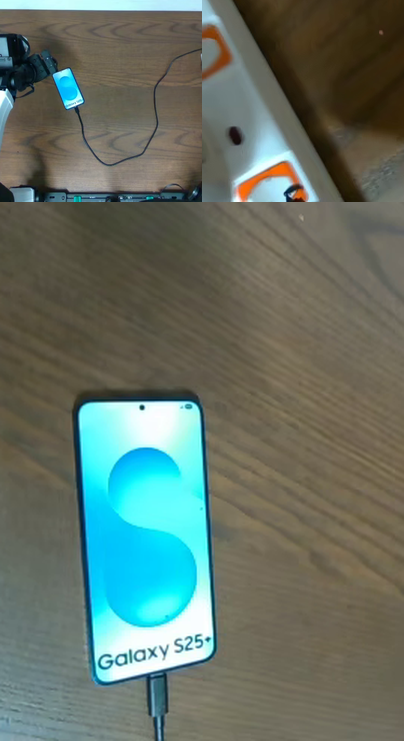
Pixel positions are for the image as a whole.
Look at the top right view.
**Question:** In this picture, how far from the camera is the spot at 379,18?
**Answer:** 119 mm

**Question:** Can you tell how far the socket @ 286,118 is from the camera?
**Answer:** 127 mm

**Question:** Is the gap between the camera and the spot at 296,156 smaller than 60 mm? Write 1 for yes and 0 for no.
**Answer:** 0

